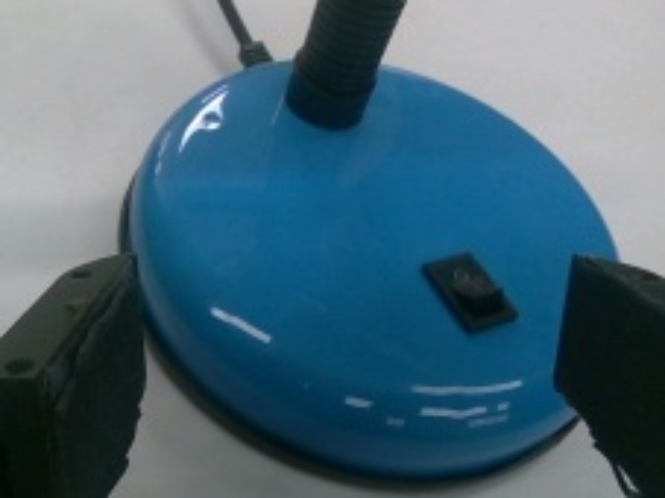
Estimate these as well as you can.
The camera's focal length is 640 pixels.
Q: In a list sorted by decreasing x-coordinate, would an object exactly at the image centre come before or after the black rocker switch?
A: after
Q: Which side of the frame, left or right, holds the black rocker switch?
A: right
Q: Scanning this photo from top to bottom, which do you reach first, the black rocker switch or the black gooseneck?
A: the black gooseneck
